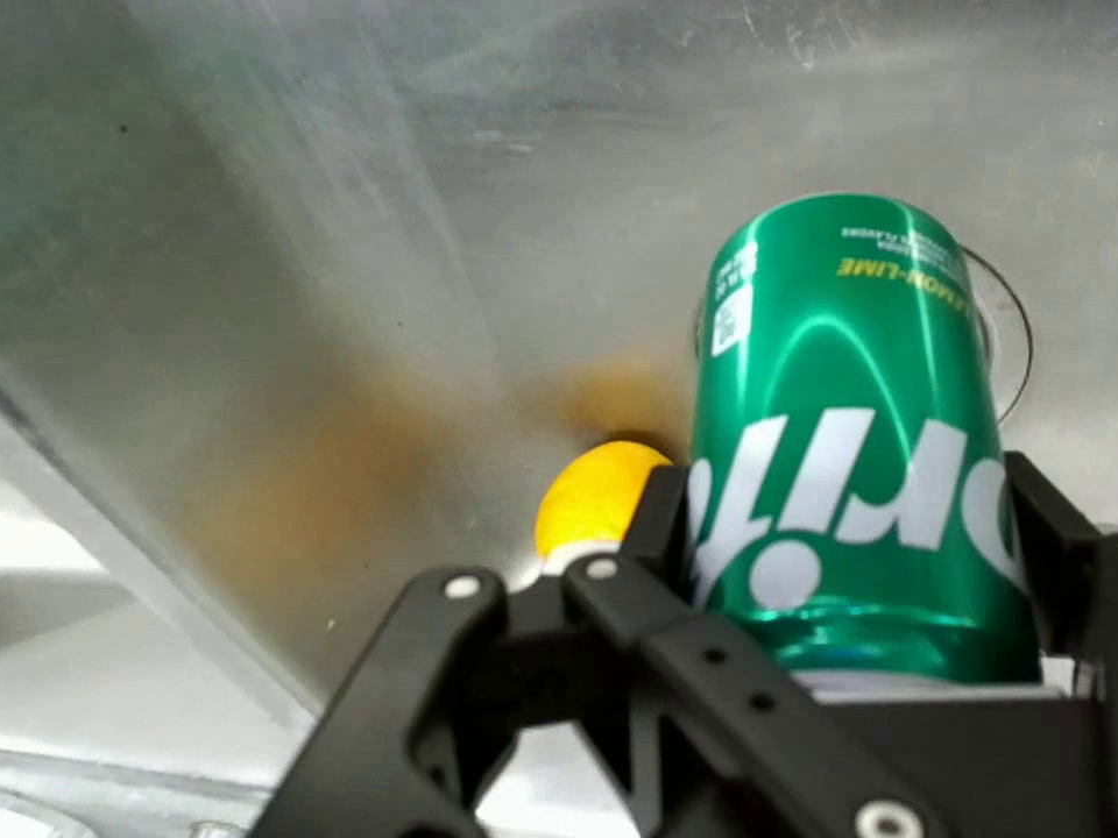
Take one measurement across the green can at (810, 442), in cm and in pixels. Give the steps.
True span ≈ 4.9 cm
Edge pixels: (692, 447), (1000, 435)
Apparent span = √((1000 - 692)² + (447 - 435)²) = 308 px
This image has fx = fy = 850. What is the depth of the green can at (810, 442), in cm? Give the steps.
Distance from the camera = focal length · true span / apparent span = 850 · 4.9 / 308 = 13.5 cm
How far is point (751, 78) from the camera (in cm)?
22.0
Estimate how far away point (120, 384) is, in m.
0.209
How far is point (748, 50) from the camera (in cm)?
21.5
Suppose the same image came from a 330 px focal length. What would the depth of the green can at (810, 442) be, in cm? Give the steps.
Distance from the camera = focal length · true span / apparent span = 330 · 4.9 / 308 = 5.3 cm
